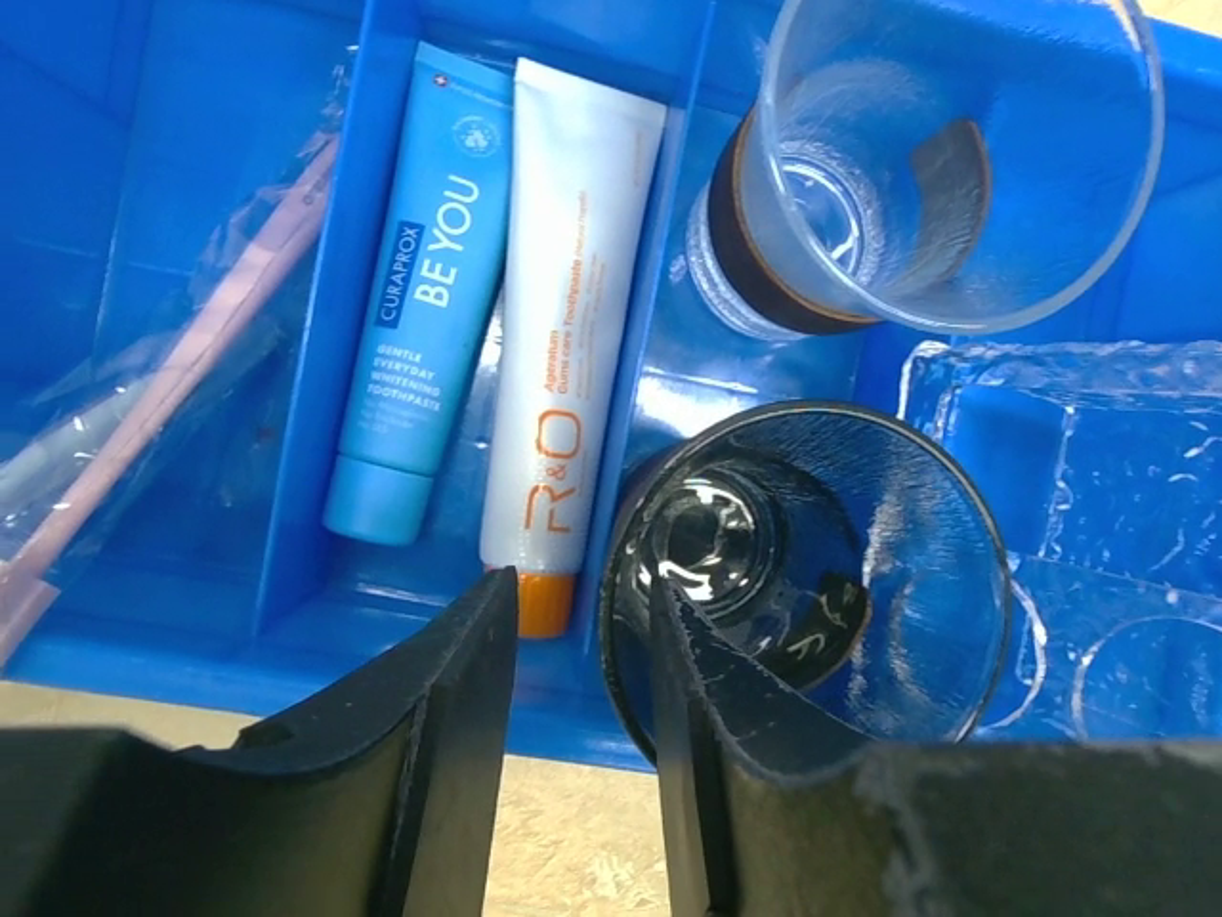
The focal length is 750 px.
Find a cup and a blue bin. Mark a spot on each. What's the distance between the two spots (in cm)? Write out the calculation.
Cup: at (940, 163), depth ~ 19.5 cm
Blue bin: at (149, 113), depth ~ 22.5 cm
Offset across the image ~ 23.0 cm
Depth offset = 22.5 - 19.5 = 3.0 cm
Straight-line distance = sqrt(offset across the image**2 + depth offset**2) = sqrt(23.0**2 + 3.0**2) = 23.2 cm
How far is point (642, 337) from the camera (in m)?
0.195
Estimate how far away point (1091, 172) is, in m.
0.155
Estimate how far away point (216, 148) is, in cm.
22.9
